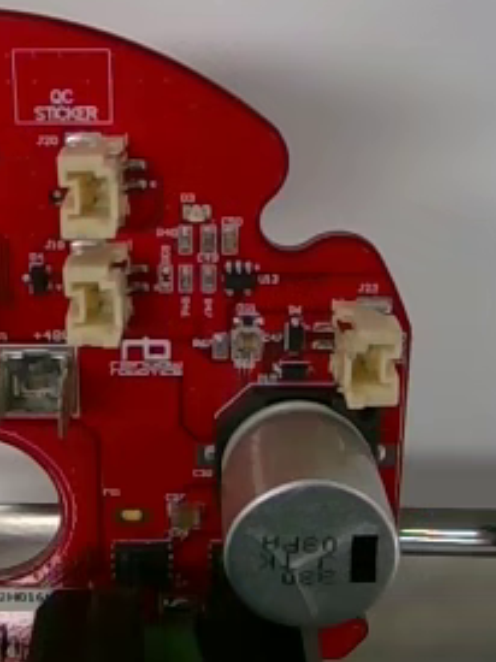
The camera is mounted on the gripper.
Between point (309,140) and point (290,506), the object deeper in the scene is point (309,140).
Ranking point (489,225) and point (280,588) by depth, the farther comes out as point (489,225).
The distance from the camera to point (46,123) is 89 mm.
